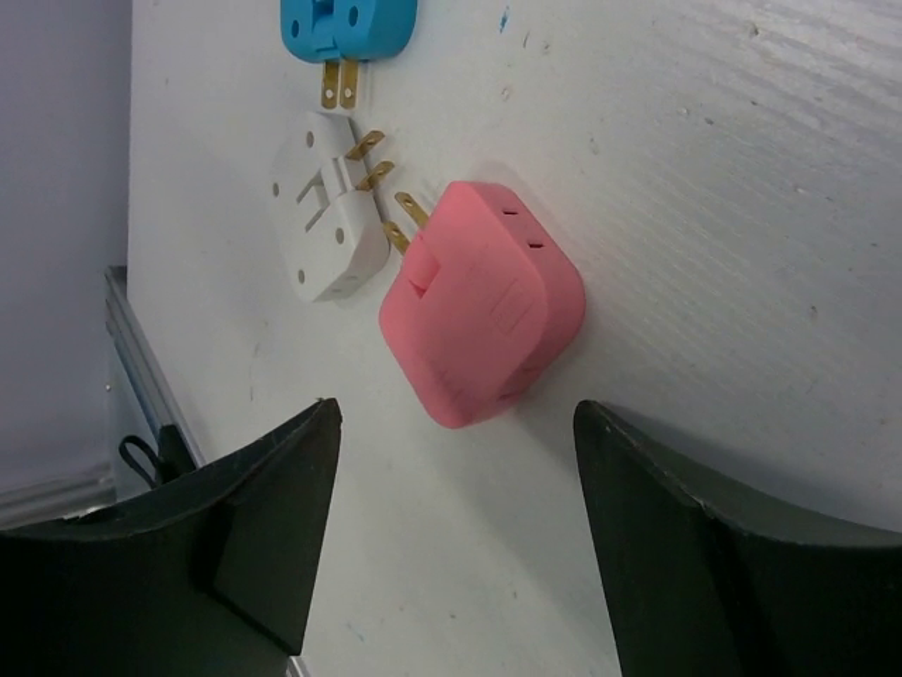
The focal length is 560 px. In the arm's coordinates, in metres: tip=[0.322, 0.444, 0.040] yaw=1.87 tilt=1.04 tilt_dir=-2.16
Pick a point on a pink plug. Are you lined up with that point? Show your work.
Pink plug: pixel (484, 303)
Spot straight below the gripper: (491, 405)
Offset right in the picture ≈ 0.001 m
Offset up in the picture ≈ 0.029 m
Picture right, in the arm's axes = (cos(yaw), sin(yaw)) = (cos(1.87), sin(1.87)) = (-0.295, 0.956)
Picture up, in the arm's axes = (-sin(yaw), cos(yaw)) = (-0.956, -0.295)
Move = offset right · picture right + offset up · picture up = 0.001 · (-0.295, 0.956) + 0.029 · (-0.956, -0.295) = (-0.028, -0.008) m
Target = tip + move = (0.322, 0.444) + (-0.028, -0.008) = (0.294, 0.436) m
Length of the move = √((-0.028)² + (-0.008)²) = 0.029 m
Lined up (within 0.02 m)? 0.029 ≥ 0.02, so no
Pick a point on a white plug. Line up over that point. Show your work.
White plug: pixel (326, 226)
Spot straight below the gripper: (491, 405)
Offset right in the picture ≈ -0.082 m
Offset up in the picture ≈ 0.054 m
Picture right, in the arm's axes = (cos(yaw), sin(yaw)) = (cos(1.87), sin(1.87)) = (-0.295, 0.956)
Picture up, in the arm's axes = (-sin(yaw), cos(yaw)) = (-0.956, -0.295)
Move = offset right · picture right + offset up · picture up = -0.082 · (-0.295, 0.956) + 0.054 · (-0.956, -0.295) = (-0.027, -0.094) m
Target = tip + move = (0.322, 0.444) + (-0.027, -0.094) = (0.295, 0.350) m
Length of the move = √((-0.027)² + (-0.094)²) = 0.098 m
Lined up to begin with (within 0.02 m)? 0.098 ≥ 0.02, so no
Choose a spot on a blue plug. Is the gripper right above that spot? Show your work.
Blue plug: pixel (346, 26)
Spot straight below the gripper: (491, 405)
Offset right in the picture ≈ -0.060 m
Offset up in the picture ≈ 0.118 m
Picture right, in the arm's axes = (cos(yaw), sin(yaw)) = (cos(1.87), sin(1.87)) = (-0.295, 0.956)
Picture up, in the arm's axes = (-sin(yaw), cos(yaw)) = (-0.956, -0.295)
Move = offset right · picture right + offset up · picture up = -0.060 · (-0.295, 0.956) + 0.118 · (-0.956, -0.295) = (-0.095, -0.092) m
Target = tip + move = (0.322, 0.444) + (-0.095, -0.092) = (0.227, 0.352) m
Length of the move = √((-0.095)² + (-0.092)²) = 0.132 m
Lined up (within 0.02 m)? 0.132 ≥ 0.02, so no
